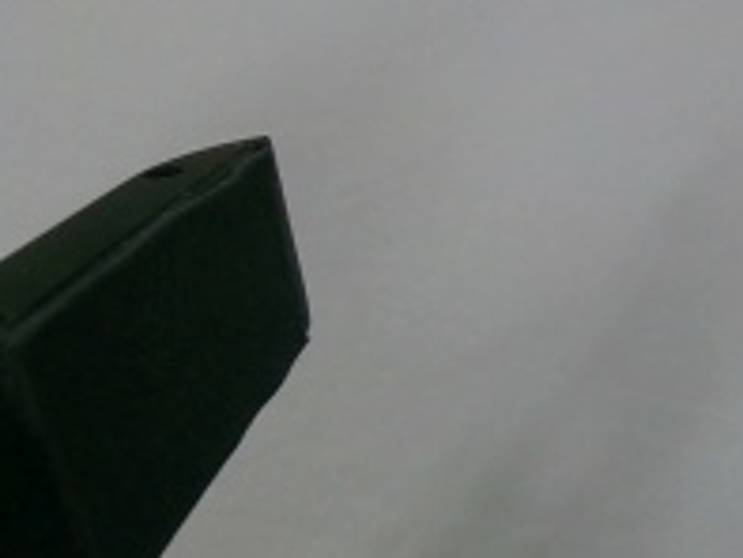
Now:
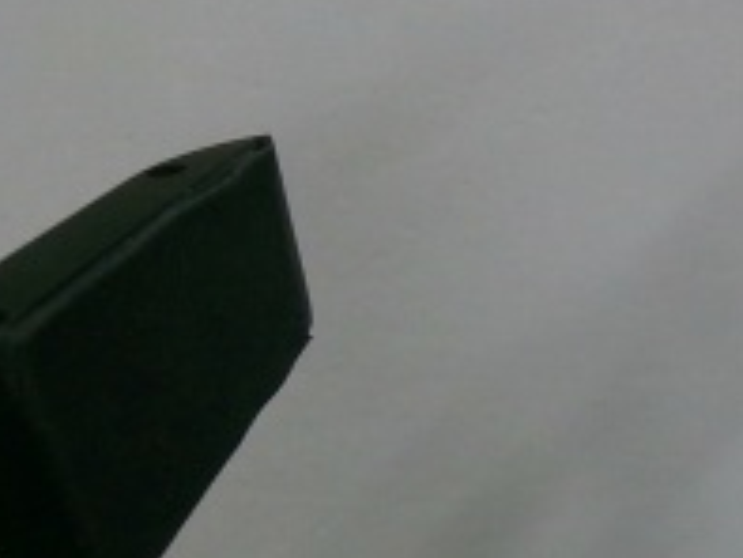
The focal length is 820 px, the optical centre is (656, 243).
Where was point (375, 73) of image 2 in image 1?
hidden
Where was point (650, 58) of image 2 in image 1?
[394, 304]
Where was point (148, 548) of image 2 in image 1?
on the gripper
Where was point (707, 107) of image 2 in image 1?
[466, 363]
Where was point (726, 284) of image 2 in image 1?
out of view
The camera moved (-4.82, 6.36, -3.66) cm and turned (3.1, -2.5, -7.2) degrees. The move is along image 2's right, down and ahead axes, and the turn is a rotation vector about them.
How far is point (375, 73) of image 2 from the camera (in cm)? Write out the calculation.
Match in image 1: hidden, so can't triangulate
Depth by eye ~ 19.9 cm
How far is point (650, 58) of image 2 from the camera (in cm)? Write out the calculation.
Match in image 1: (394, 304)
Lens distortion: small
With the camera's turn undone = (394, 304) rotated by (-3.1, 2.5, 7.2) degrees = (424, 317)
Shift in y = 317 - 58 = 259 px
Pixels from centre = 317 - 243 = 74 px
Depth = (focal length * move down - pixels from centre * move ahead) / shift = (820 * 6.36 - 74 * (-3.66)) / 259 = (5215.2 - (-270.84)) / 259 = 5486.04 / 259 = 21.2 cm
